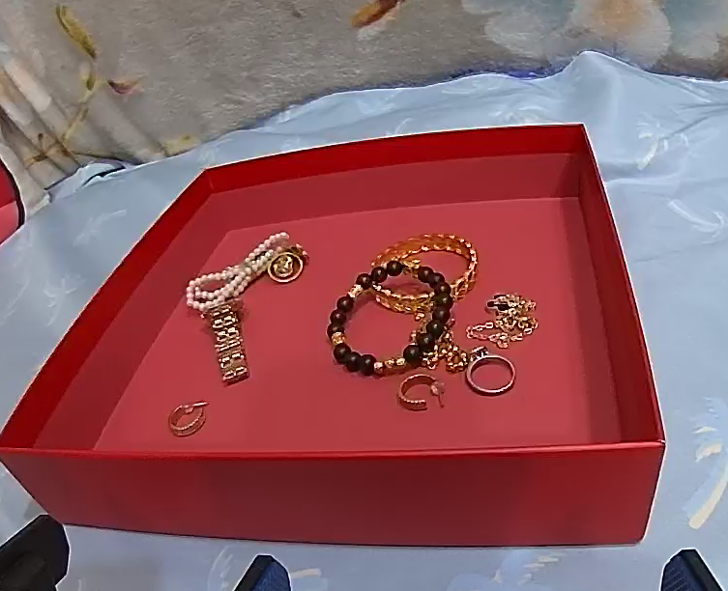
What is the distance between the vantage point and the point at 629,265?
27.9cm

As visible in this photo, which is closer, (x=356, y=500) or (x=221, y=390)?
(x=356, y=500)

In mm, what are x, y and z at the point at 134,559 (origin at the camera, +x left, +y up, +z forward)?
(92, -95, 202)

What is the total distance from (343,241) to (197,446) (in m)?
0.155

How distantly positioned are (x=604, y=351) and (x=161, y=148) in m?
0.504

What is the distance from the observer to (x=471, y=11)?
0.450 m

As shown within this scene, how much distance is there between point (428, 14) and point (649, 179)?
0.776ft

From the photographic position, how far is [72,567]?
0.206 m

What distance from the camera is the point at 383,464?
15.6 cm

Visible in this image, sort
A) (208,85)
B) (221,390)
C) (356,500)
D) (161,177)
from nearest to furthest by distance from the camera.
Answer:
(356,500), (221,390), (161,177), (208,85)

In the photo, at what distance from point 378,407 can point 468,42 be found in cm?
35.8

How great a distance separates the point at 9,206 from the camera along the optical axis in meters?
0.518

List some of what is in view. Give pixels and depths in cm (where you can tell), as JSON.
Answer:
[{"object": "thin gold chain", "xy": [510, 317]}, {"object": "red open box", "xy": [327, 486], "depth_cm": 16.7}, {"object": "gold watch band", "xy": [226, 346]}, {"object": "pearl bracelet", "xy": [235, 275]}, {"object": "dark bead bracelet", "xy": [365, 351]}]

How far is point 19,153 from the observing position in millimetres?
611

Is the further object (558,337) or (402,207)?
(402,207)

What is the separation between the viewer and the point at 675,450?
0.615ft

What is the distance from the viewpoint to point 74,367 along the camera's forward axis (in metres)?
0.256

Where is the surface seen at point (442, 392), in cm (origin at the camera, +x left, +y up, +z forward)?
(-3.1, -3.9, 23.7)
